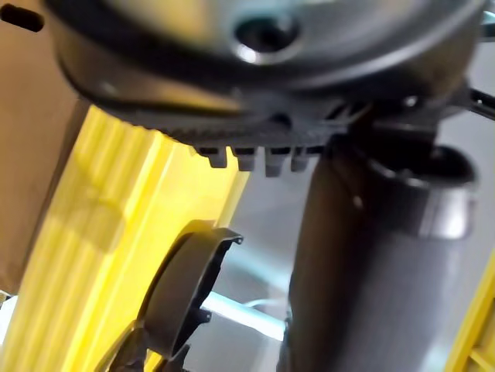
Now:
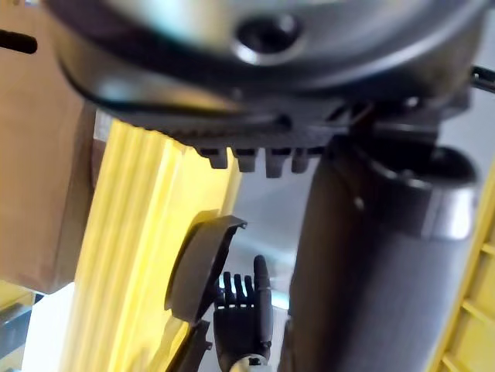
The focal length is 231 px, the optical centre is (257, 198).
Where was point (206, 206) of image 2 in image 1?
[200, 215]
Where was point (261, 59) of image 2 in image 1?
moved
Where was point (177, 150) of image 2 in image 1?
[167, 145]
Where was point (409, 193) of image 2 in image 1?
on the gripper
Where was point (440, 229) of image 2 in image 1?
moved
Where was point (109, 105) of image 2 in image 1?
on the gripper
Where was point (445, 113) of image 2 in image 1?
on the gripper
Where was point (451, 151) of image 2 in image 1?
on the gripper
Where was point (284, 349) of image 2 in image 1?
on the gripper
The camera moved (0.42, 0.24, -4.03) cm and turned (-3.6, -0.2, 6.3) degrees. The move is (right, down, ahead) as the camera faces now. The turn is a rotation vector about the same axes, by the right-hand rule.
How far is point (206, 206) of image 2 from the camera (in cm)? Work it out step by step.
In image 1: (200, 215)
Lens distortion: small
Corrected for the turn = (200, 215) rotated by (3.6, 0.2, -6.3) degrees = (202, 207)
Parallax in x = 202 − 206 = -4 px, too small to triangulate
Depth by eye ≈ 33.4 cm
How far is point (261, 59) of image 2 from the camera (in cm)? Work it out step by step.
In image 1: it moved, so can't triangulate
Depth by eye ≈ 4.2 cm
